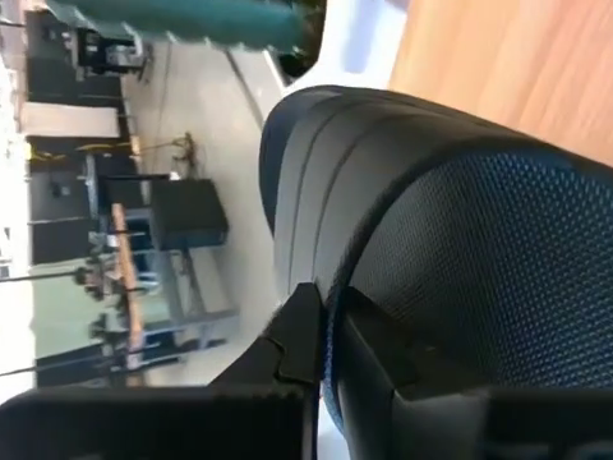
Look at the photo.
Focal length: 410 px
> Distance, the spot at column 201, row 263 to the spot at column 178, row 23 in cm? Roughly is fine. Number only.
328
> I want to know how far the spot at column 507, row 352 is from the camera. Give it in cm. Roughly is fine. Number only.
13
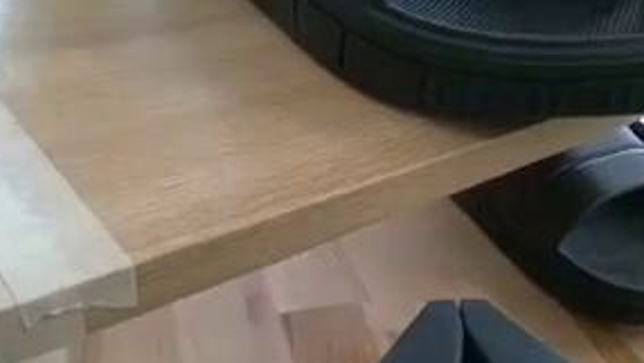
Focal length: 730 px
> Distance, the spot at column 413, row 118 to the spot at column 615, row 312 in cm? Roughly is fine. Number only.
21
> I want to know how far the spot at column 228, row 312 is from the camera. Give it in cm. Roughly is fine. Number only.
33
